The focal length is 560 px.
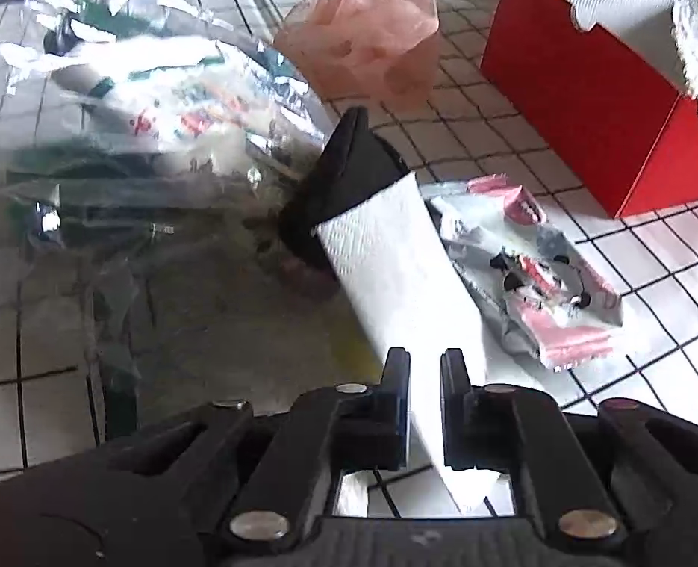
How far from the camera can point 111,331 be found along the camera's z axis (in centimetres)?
21.1

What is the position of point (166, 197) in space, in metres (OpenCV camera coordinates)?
(-0.071, -0.032, 0.207)

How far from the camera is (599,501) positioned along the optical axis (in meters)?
0.060

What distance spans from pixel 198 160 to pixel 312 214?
0.059 metres

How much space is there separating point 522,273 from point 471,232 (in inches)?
1.53

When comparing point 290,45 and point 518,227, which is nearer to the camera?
point 518,227

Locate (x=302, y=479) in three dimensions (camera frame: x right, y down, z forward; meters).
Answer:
(-0.007, 0.026, 0.070)

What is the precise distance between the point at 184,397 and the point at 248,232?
2.71 inches

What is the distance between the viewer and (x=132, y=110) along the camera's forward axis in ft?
0.673

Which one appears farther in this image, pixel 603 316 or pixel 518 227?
pixel 518 227

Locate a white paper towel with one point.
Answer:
(408, 246)

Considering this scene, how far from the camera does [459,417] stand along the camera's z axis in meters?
0.099

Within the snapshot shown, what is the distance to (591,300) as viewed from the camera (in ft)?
0.884

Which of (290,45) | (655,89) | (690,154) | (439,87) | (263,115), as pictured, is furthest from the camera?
(439,87)

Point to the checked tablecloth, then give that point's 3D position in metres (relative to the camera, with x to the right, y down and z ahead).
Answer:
(692, 283), at (0.218, 0.004, 0.310)

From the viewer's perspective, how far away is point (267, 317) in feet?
0.712

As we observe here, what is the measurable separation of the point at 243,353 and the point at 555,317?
0.145 metres

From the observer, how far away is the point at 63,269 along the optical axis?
0.276m

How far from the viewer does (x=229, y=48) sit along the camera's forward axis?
27.9 cm
